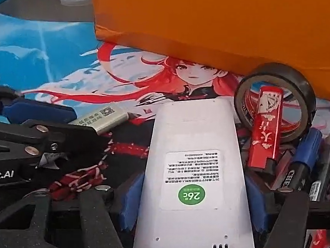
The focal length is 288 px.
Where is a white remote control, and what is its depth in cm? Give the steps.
Location: (194, 172)
Edges: (144, 180), (244, 178)
Size in pixels = sqrt((244 - 144)^2 + (180 - 178)^2) = 100 px
Actual size: about 4.3 cm
Depth = focal length * actual size / size in pixels = 288 * 4.3 / 100 = 12.4 cm
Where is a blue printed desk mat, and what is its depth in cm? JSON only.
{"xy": [22, 60], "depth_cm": 29.6}
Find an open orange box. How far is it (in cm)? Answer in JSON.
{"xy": [230, 22], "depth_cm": 24.3}
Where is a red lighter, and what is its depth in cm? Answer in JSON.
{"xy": [265, 132], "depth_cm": 18.7}
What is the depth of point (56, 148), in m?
0.155
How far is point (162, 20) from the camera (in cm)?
27.3
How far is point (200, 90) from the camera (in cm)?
25.2
